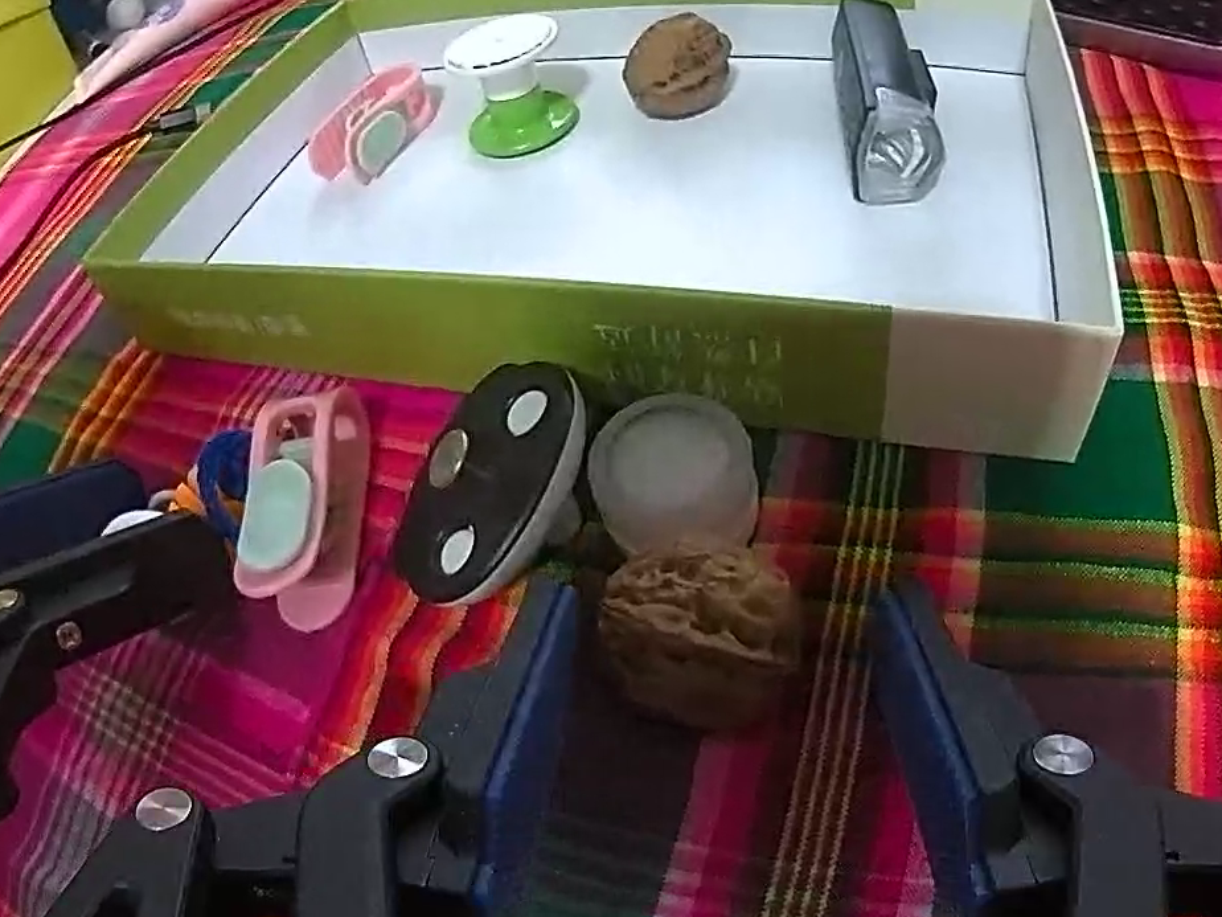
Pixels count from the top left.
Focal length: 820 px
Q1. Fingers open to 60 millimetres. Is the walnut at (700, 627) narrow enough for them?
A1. Yep.

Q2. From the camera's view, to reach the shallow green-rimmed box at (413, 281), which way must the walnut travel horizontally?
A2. Left.

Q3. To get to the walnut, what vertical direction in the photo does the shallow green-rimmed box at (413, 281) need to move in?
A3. Down.

